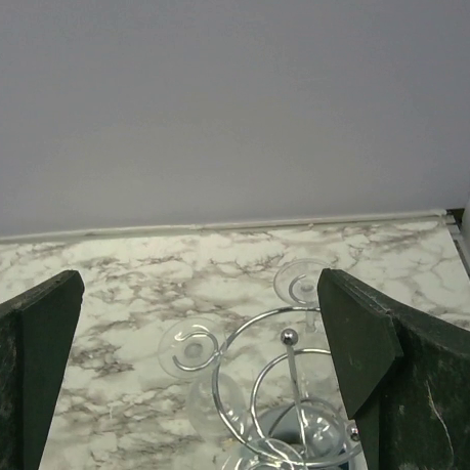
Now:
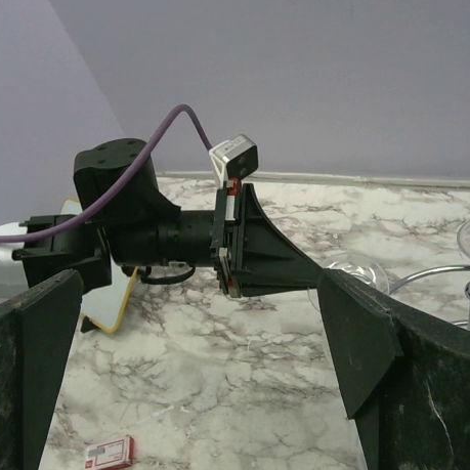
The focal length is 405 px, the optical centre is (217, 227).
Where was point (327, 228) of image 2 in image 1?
[171, 278]
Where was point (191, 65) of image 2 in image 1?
[13, 129]
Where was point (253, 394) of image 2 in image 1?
[122, 464]
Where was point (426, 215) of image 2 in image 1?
[253, 254]
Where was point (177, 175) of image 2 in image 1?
[9, 241]
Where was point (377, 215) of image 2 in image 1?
[213, 260]
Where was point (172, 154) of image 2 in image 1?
[1, 218]
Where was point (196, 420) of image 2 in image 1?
out of view
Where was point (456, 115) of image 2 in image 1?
[263, 168]
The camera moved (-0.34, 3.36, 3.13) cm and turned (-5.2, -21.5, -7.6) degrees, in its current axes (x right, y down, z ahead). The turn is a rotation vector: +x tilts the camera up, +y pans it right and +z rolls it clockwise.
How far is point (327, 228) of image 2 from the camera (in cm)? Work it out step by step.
In image 1: (171, 278)
Lens distortion: small
With the camera's turn undone = (171, 278) rotated by (5.2, 21.5, 7.6) degrees = (321, 245)
Disparity in y = 245 − 228 = 17 px
Pixels from centre = 245 − 227 = 18 px
Depth = (focal length × move down − pixels from centre × move ahead) ÷ disparity = (405 × 3.36 − 18 × 3.13) ÷ 17 = (1360.8 − 56.34) ÷ 17 = 1304.46 ÷ 17 = 76.7 cm
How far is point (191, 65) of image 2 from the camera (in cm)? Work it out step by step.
In image 1: (13, 129)
Lens distortion: small
With the camera's turn undone = (13, 129) rotated by (5.2, 21.5, 7.6) degrees = (192, 86)
Disparity in y = 86 − 65 = 21 px
Pixels from centre = 86 − 227 = -141 px
Depth = (focal length × move down − pixels from centre × move ahead) ÷ disparity = (405 × 3.36 − (-141) × 3.13) ÷ 21 = (1360.8 − (-441.33)) ÷ 21 = 1802.13 ÷ 21 = 85.8 cm
